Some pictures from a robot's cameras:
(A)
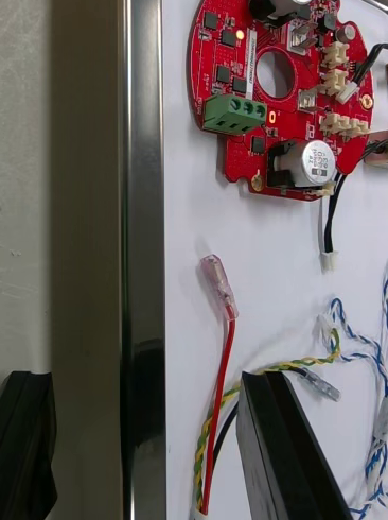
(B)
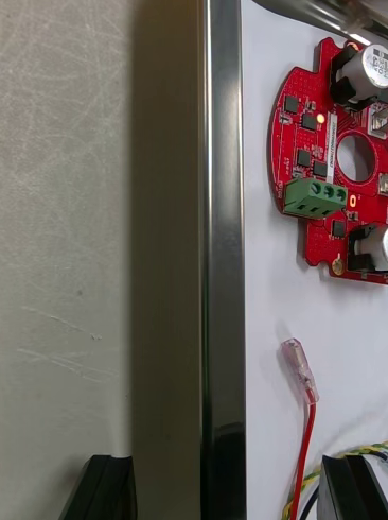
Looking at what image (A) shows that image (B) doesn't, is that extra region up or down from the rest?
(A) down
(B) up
(A)
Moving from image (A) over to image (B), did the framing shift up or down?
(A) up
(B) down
(A)
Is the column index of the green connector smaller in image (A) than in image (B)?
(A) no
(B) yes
(B)
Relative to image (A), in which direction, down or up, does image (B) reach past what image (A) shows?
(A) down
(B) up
(B)
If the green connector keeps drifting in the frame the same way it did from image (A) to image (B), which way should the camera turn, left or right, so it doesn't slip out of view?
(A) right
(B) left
(A)
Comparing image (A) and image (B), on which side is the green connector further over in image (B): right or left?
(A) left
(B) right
(B)
